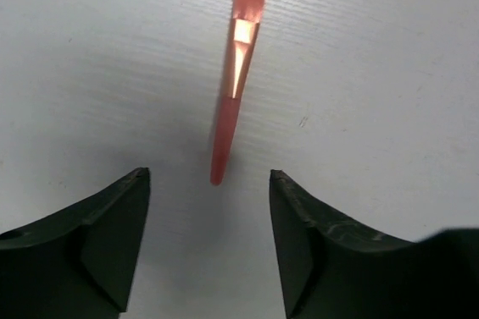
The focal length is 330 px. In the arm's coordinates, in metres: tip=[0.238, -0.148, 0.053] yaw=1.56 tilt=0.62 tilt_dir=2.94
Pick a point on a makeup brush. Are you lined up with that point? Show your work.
Makeup brush: pixel (247, 4)
Going straight down, the gripper lands at: (201, 148)
Error right in the picture: about 0.024 m
Error up in the picture: about 0.076 m
Picture right, in the arm's axes = (cos(yaw), sin(yaw)) = (cos(1.56), sin(1.56)) = (0.011, 1.000)
Picture up, in the arm's axes = (-sin(yaw), cos(yaw)) = (-1.000, 0.011)
Move = error right * picture right + error up * picture up = 0.024 * (0.011, 1.000) + 0.076 * (-1.000, 0.011) = (-0.076, 0.025) m
New position = tip + move = (0.238, -0.148) + (-0.076, 0.025) = (0.162, -0.123) m
Distance to move = sqrt((-0.076)^2 + 0.025^2) = 0.080 m
Lined up (within 0.02 m)? 0.080 >= 0.02, so no
